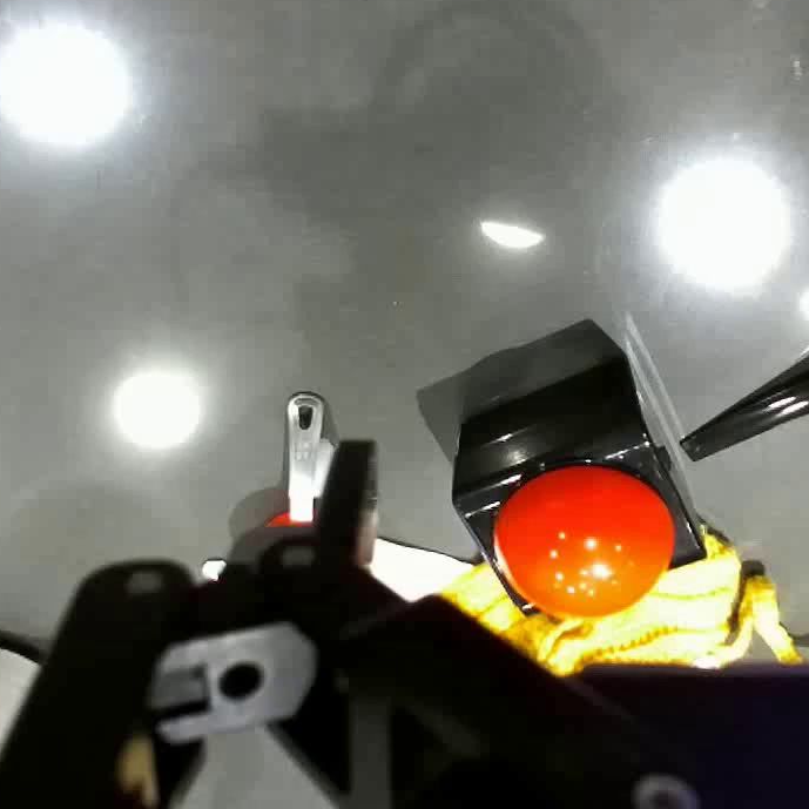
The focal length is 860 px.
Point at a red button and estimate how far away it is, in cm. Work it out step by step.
Location: (585, 543)
Edges: (494, 543), (673, 543)
Apparent size = 673 - 494 = 179 px
Real size ~ 8.9 cm
Depth = focal length * real size / apparent size = 860 * 8.9 / 179 = 42.8 cm
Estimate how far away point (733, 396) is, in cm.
49.1
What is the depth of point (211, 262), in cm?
47.4
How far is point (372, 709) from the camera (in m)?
0.09
